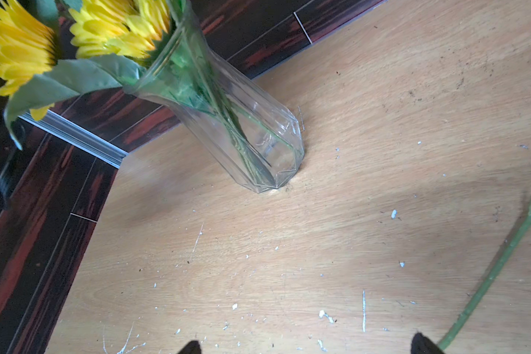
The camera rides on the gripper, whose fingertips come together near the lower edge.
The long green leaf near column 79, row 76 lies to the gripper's left.
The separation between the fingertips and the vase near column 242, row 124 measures 0.24m.
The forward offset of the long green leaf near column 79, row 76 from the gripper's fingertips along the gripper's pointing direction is 0.14m.
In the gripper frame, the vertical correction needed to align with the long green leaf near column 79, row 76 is 0.09m up.
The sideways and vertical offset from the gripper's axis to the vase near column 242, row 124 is 0.07m left and 0.05m up.
